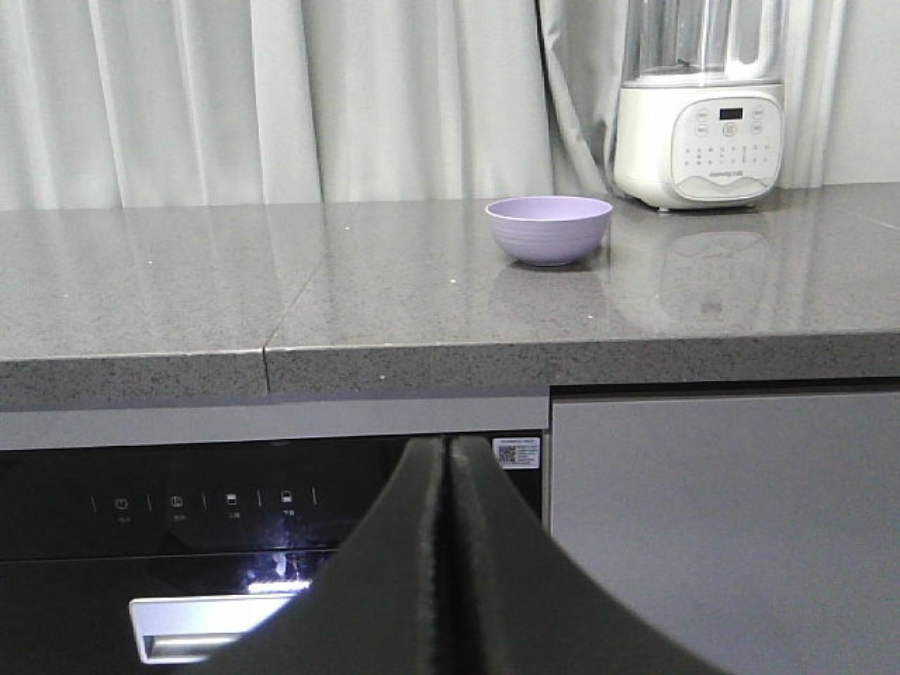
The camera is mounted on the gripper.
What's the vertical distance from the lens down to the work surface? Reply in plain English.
It's 20.8cm up.
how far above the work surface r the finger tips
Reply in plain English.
The tips are 13.9cm up.
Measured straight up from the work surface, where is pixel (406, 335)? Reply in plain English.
It's 0.0cm up.
